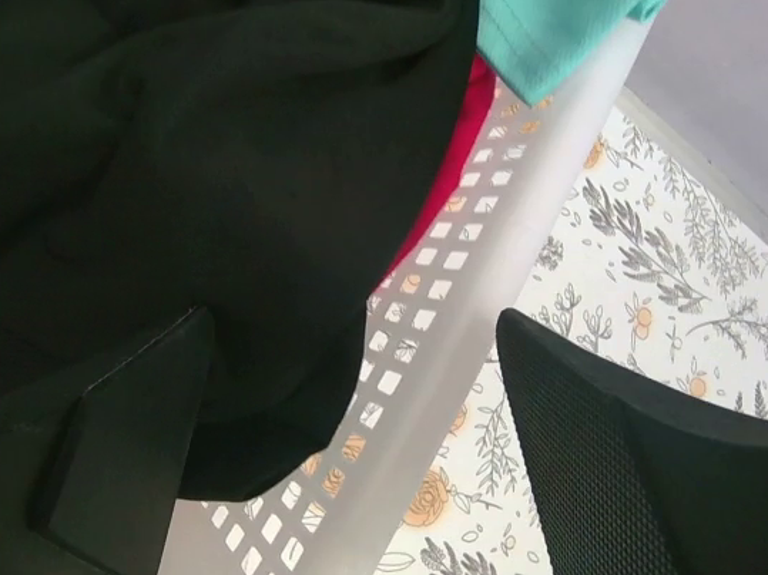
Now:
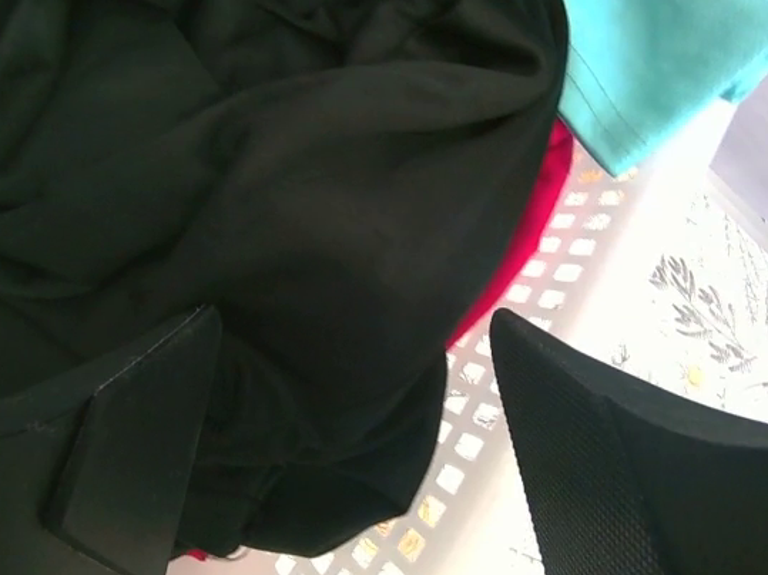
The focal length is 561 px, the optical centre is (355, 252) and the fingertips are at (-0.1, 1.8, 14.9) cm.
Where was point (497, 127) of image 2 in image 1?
[412, 67]
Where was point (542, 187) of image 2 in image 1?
[462, 124]
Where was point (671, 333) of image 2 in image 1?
[619, 276]
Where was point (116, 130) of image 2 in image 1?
[4, 78]
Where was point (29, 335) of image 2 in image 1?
out of view
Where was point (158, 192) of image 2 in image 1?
[51, 140]
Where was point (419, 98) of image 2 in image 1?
[322, 36]
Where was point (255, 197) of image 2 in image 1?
[161, 142]
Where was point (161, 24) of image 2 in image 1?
out of view
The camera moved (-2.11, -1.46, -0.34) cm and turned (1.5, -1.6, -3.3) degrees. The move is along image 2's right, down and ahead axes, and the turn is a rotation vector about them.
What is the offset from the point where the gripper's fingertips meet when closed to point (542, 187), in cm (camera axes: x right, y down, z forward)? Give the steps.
Match in image 1: (462, 124)
Lens distortion: small
Without the rotation = (462, 124) rotated by (-1.5, 1.6, 3.3) degrees = (484, 145)
Parallax in x = 484 - 542 = -58 px
Pixels from centre = 484 - 355 = 129 px
Depth = (focal length * move right - pixels from centre * move ahead) / parallax = (561 * (-2.11) - 129 * (-0.34)) / (-58) = (-1183.71 - (-43.86)) / (-58) = -1139.85 / (-58) = 19.7 cm
Right of the camera = (x - centre x) * depth / focal length = (542 - 355) * 19.7 / 561 = 6.6 cm
Down from the camera = (y - centre y) * depth / focal length = (187 - 252) * 19.7 / 561 = -2.3 cm
Offset = (right, down, depth) - fingertips = (6.6, -2.3, 19.7) - (-0.1, 1.8, 14.9) = (6.7, -4.1, 4.8) cm
If I closed now, would that point be between the fingertips? no
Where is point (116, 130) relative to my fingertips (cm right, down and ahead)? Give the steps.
Match in image 1: (4, 78)
Lens distortion: small
Without the rotation = (4, 78) rotated by (-1.5, 1.6, 3.3) degrees = (38, 78)
Parallax in x = 38 - 116 = -78 px
Pixels from centre = 38 - 355 = -317 px
Depth = (focal length * move right - pixels from centre * move ahead) / parallax = (561 * (-2.11) - (-317) * (-0.34)) / (-78) = (-1183.71 - 107.78) / (-78) = -1291.49 / (-78) = 16.6 cm
Right of the camera = (x - centre x) * depth / focal length = (116 - 355) * 16.6 / 561 = -7.1 cm
Down from the camera = (y - centre y) * depth / focal length = (130 - 252) * 16.6 / 561 = -3.6 cm
Offset = (right, down, depth) - fingertips = (-7.1, -3.6, 16.6) - (-0.1, 1.8, 14.9) = (-7.0, -5.4, 1.7) cm
If I closed now, would that point be between the fingertips? no
